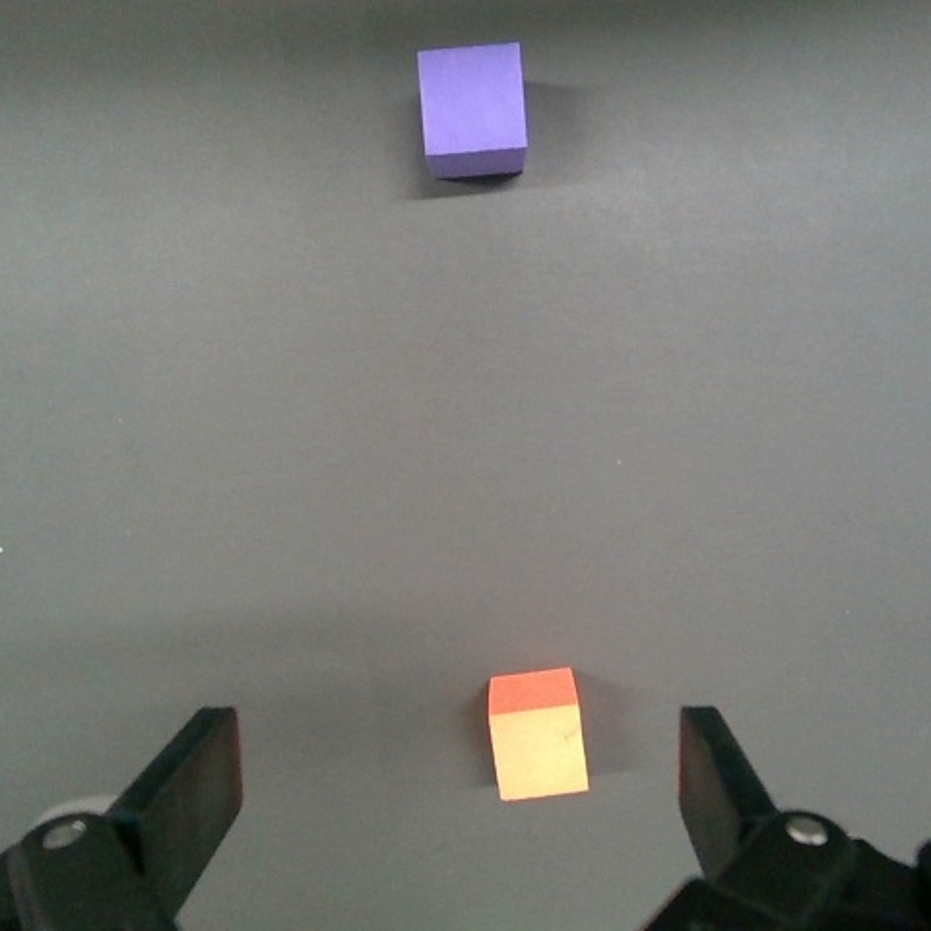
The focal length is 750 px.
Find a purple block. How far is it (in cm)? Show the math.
Location: (474, 115)
Edge pixels: (421, 115), (524, 107)
Apparent span = sqrt((524 - 421)**2 + (115 - 107)**2) = 103 px
True span ~ 6.2 cm
Distance from the camera = focal length * true span / apparent span = 750 * 6.2 / 103 = 45.1 cm
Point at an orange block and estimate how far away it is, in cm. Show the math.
Location: (534, 706)
Edge pixels: (529, 674), (544, 795)
Apparent span = sqrt((544 - 529)**2 + (795 - 674)**2) = 122 px
True span ~ 8.1 cm
Distance from the camera = focal length * true span / apparent span = 750 * 8.1 / 122 = 49.8 cm
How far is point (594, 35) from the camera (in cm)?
49.4
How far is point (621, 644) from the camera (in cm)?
55.3
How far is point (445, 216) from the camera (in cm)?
51.1
